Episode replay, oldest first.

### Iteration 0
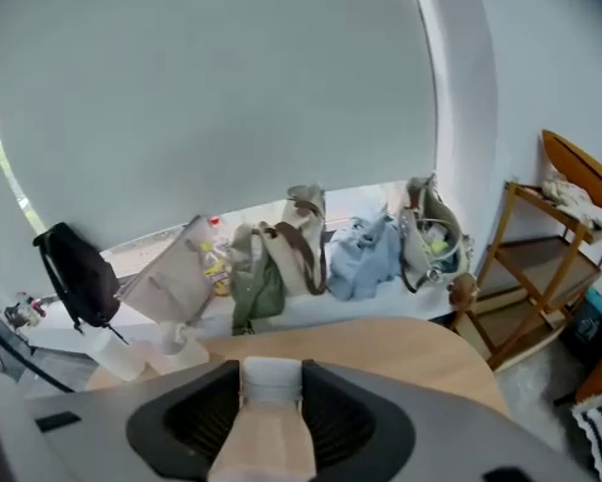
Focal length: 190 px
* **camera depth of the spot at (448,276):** 43.3 cm

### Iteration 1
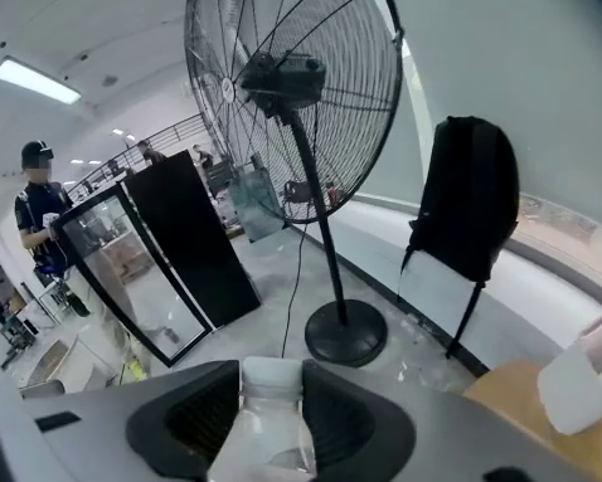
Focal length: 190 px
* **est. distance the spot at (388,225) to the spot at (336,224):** 35.2 cm
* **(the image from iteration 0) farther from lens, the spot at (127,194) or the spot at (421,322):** the spot at (127,194)
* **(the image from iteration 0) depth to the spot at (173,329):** 26.8 cm
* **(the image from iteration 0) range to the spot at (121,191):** 49.4 cm
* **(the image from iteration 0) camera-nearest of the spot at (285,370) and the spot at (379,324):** the spot at (285,370)
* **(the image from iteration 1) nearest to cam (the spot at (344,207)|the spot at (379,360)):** the spot at (379,360)
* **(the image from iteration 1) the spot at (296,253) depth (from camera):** 176.6 cm
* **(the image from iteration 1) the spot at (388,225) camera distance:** 95.3 cm
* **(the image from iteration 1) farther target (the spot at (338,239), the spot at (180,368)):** the spot at (338,239)
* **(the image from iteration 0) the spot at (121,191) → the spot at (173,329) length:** 56.7 cm
